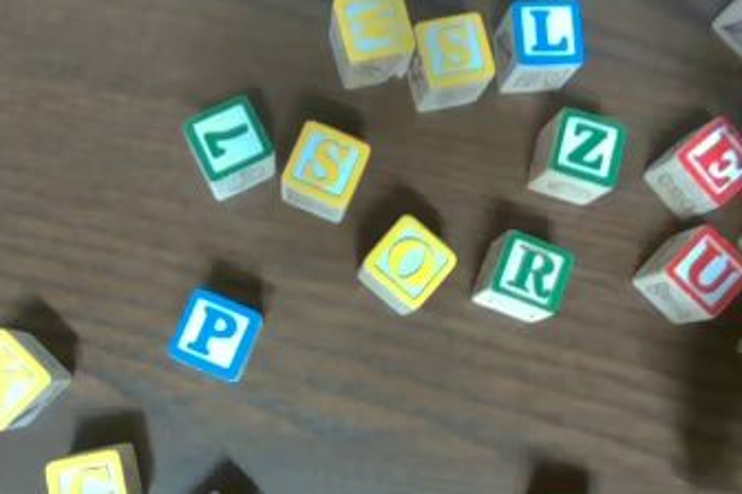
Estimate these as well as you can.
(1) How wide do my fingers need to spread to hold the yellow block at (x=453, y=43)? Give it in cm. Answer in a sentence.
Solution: From the image, the width of the yellow block at (x=453, y=43) is estimated at 3.2 cm.
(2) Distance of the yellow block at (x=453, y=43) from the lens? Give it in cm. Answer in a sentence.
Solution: The image puts the yellow block at (x=453, y=43) at a depth of 31.0 cm.
